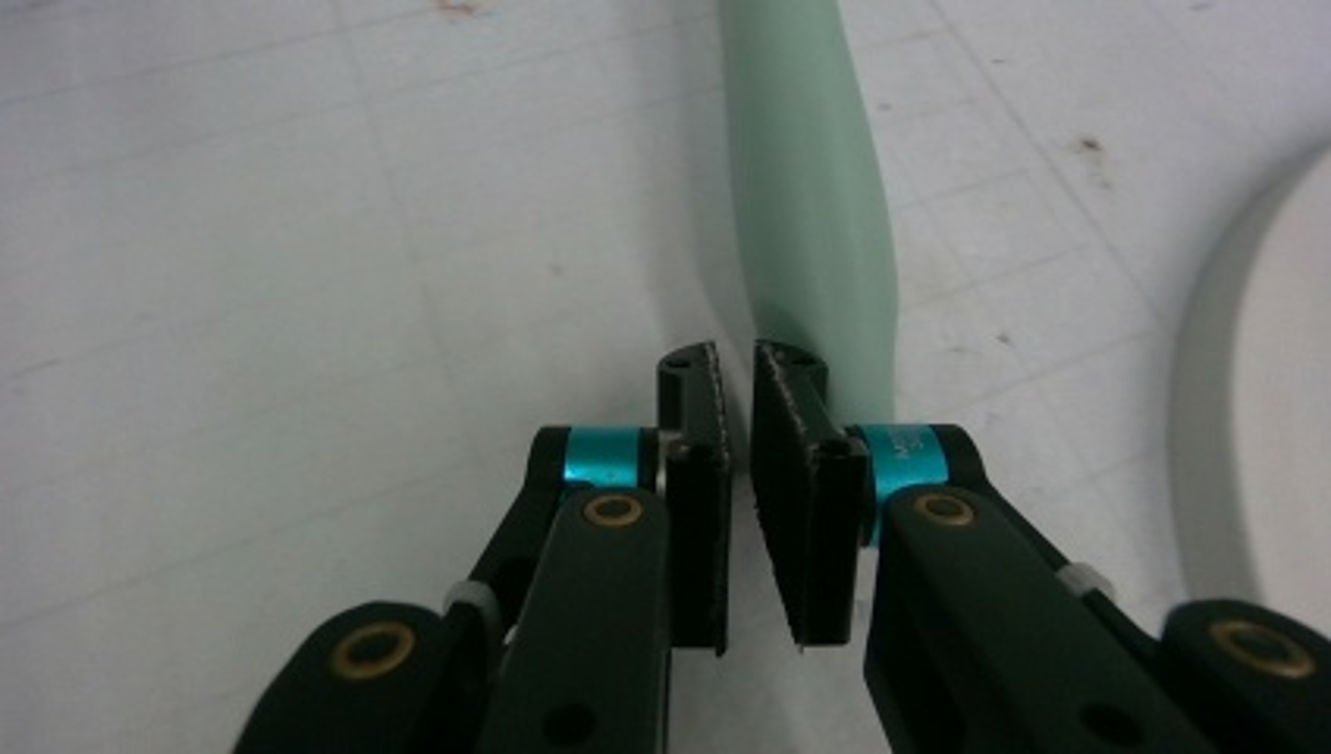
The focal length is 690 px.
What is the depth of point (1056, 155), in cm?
14.1
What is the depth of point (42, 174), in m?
0.124
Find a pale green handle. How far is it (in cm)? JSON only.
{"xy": [811, 202], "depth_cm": 10.9}
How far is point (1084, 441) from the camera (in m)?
0.118
